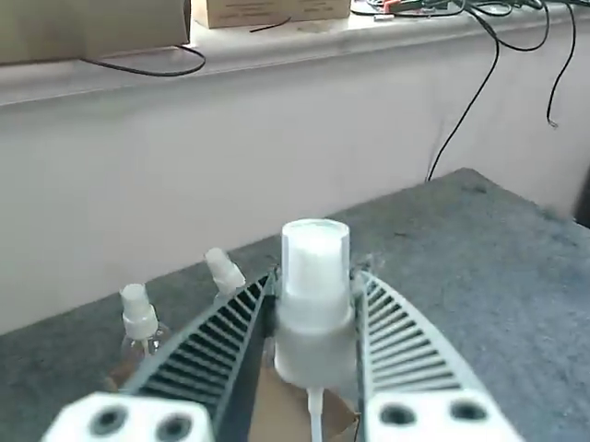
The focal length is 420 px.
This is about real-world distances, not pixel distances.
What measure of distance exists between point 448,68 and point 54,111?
548 millimetres

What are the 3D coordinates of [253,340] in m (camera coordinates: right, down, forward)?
(-0.010, 0.031, 0.106)

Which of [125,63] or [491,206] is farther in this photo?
[491,206]

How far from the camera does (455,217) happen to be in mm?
642

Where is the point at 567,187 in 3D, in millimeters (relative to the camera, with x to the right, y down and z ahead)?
(713, -85, 1093)

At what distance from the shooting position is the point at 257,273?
0.53 metres

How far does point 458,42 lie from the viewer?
638mm

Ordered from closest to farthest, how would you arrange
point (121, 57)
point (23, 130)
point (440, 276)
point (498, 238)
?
point (121, 57) → point (23, 130) → point (440, 276) → point (498, 238)

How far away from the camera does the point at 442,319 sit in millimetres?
467

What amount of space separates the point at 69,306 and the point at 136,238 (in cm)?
10.4

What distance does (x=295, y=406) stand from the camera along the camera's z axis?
0.38 m

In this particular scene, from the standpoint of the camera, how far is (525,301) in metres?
0.49

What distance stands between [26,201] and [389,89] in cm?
47.2

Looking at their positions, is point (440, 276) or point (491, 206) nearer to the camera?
point (440, 276)

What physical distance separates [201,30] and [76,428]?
17.90 inches

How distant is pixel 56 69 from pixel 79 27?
0.04m

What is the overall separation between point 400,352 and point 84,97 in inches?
15.49

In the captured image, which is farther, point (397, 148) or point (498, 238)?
point (397, 148)

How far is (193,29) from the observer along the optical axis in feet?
1.49

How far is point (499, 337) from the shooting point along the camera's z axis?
44.5 centimetres

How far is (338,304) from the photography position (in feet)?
0.37

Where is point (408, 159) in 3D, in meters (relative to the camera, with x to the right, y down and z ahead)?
(0.190, -0.100, 0.693)

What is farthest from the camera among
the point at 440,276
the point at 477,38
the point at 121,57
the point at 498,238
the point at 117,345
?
the point at 477,38
